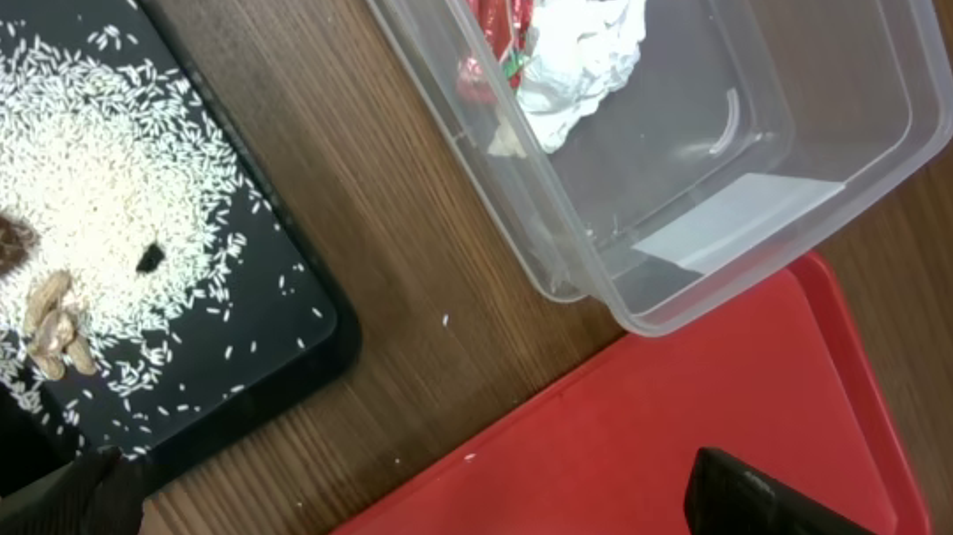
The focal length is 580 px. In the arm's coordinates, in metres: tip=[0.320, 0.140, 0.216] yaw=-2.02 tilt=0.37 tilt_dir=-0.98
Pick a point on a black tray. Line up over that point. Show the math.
Black tray: at (15, 449)
Spot straight below the gripper: (335, 279)
Offset right in the picture ≈ -0.167 m
Offset up in the picture ≈ -0.086 m
Picture right, in the arm's axes = (cos(yaw), sin(yaw)) = (cos(-2.02), sin(-2.02)) = (-0.434, -0.901)
Picture up, in the arm's axes = (-sin(yaw), cos(yaw)) = (0.901, -0.434)
Move = offset right × picture right + offset up × picture up = -0.167 × (-0.434, -0.901) + (-0.086) × (0.901, -0.434) = (-0.005, 0.188) m
Target = tip + move = (0.320, 0.140) + (-0.005, 0.188) = (0.315, 0.328) m
Distance to move = √((-0.005)² + 0.188²) = 0.188 m
Lined up before moving (within 0.02 m)? 0.188 ≥ 0.02, so no
